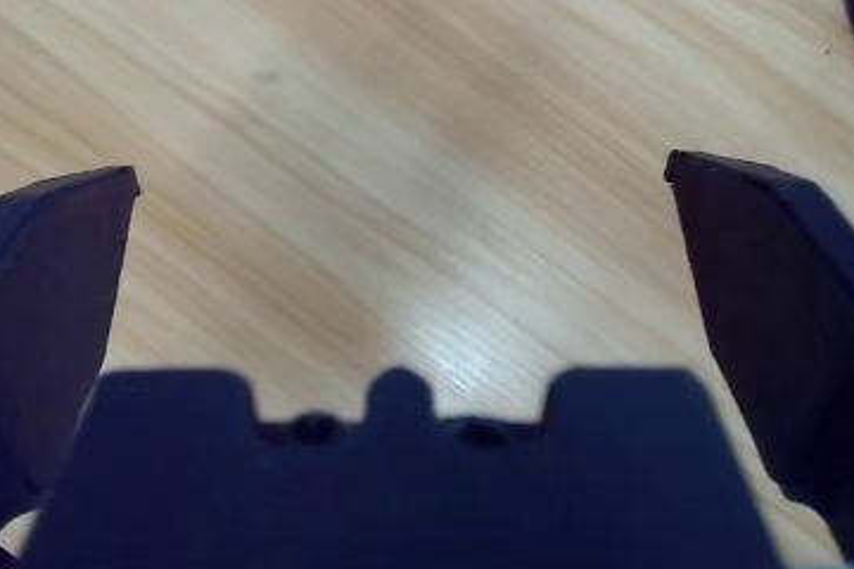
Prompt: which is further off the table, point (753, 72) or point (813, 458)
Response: point (813, 458)

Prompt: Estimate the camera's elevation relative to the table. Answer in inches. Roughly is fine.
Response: about 12 inches

